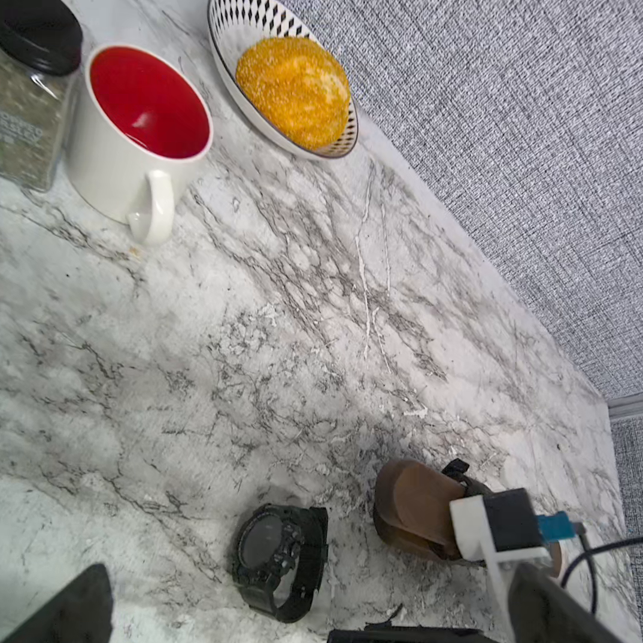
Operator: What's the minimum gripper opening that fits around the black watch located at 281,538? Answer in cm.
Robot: 6.7
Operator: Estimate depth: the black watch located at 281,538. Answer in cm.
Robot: 26.4
